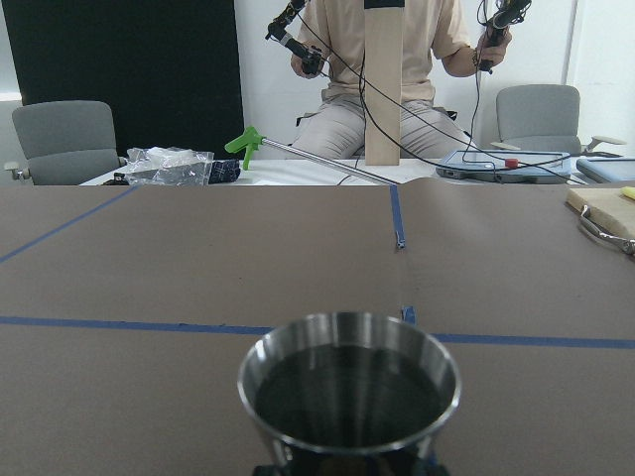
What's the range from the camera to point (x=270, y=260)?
~17.6 in
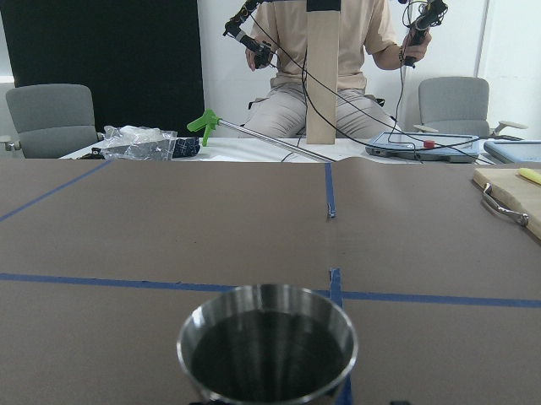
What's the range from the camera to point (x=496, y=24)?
~89.7 in
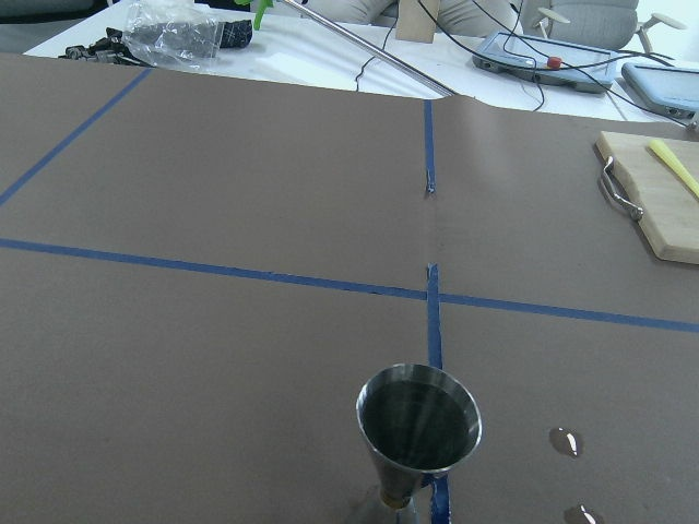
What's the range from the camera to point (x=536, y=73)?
~42.1 in
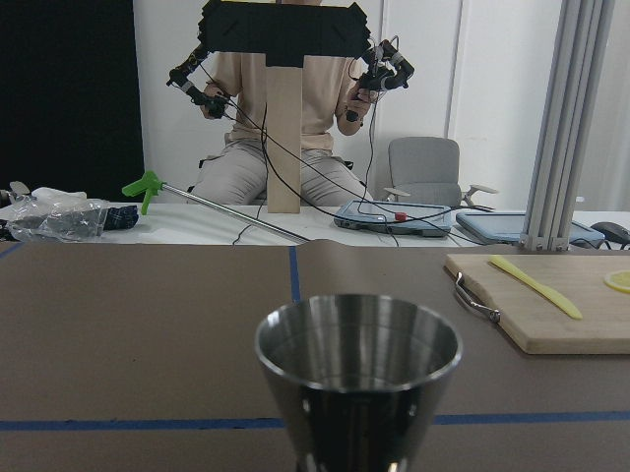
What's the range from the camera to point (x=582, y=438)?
~12.7 in
